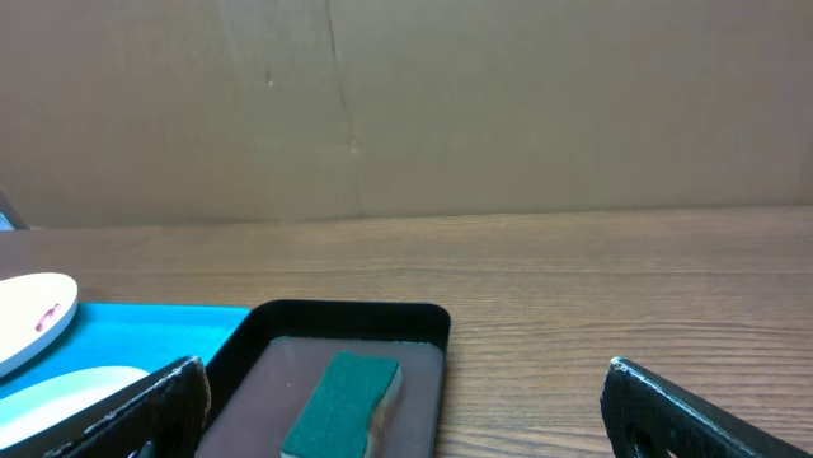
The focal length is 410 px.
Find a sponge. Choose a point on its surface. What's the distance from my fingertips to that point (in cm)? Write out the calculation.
Where the fingertips would meet: pixel (401, 379), depth ≈ 9.5 cm
Sponge: pixel (339, 421), depth ≈ 27.1 cm
Ahead = object depth - fingertip depth = 27.1 - 9.5 = 17.6 cm
Right of the fingertips ≈ -4.1 cm
Down from the fingertips ≈ 9.3 cm
Total distance = √(ahead² + right² + down²) = √(17.6² + (-4.1)² + 9.3²) = 20.3 cm
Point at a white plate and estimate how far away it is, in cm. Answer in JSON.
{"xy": [38, 294], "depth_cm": 49.3}
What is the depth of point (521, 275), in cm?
46.3
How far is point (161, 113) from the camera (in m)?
0.632
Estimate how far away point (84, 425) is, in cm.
6.2
